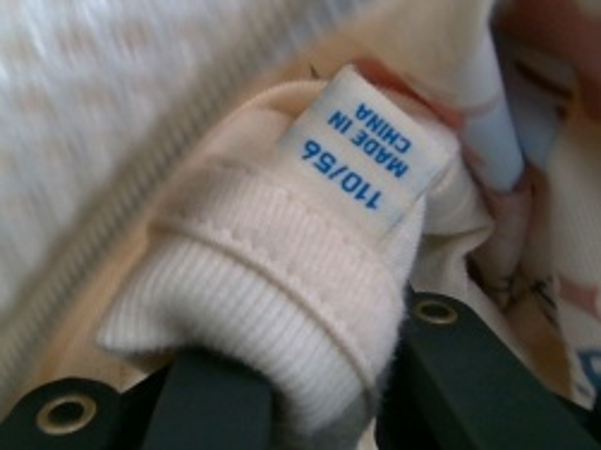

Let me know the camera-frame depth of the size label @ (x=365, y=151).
Around 7.6 cm

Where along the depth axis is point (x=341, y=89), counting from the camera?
Around 7.7 cm

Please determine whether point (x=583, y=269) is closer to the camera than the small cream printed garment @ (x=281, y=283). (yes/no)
No

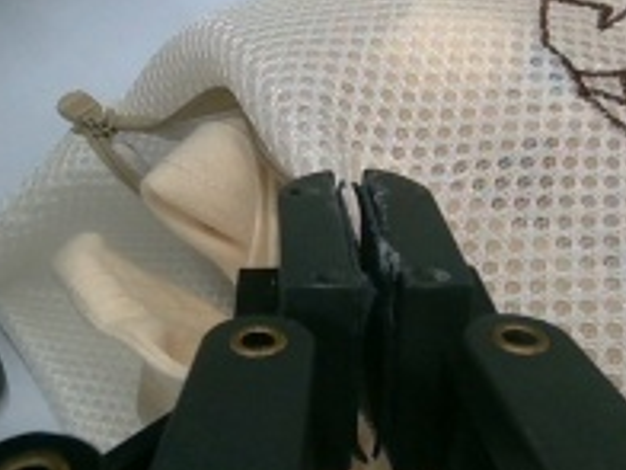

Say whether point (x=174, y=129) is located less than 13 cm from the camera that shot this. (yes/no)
No

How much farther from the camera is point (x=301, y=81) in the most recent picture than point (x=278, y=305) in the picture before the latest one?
7.8 cm

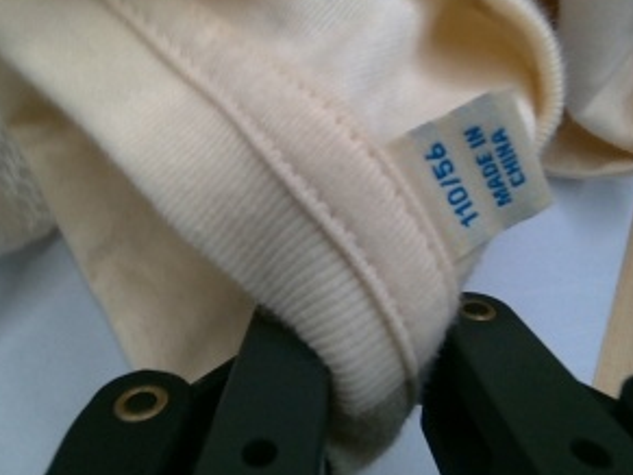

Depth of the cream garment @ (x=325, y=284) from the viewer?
Around 6.6 cm

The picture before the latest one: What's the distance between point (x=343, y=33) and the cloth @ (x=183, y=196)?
Around 5.3 cm

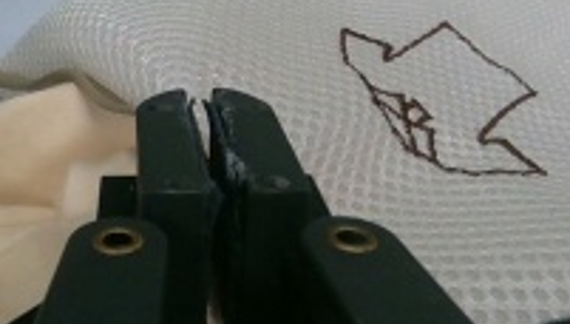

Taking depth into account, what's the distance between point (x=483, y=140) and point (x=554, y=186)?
Around 2.8 cm

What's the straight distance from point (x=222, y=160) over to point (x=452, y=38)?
Around 20.4 cm

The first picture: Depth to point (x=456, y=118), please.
Around 9.3 cm

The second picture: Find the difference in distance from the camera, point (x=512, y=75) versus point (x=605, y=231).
Around 2.3 cm

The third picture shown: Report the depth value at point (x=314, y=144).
Around 6.5 cm

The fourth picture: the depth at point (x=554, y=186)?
Around 23.7 cm

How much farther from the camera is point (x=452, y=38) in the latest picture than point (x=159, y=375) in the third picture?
20.9 cm

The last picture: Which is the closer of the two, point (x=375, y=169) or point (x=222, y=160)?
Point (x=222, y=160)

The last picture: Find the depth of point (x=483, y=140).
Around 24.7 cm

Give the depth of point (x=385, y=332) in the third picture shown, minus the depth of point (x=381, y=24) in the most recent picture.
-20.4 cm

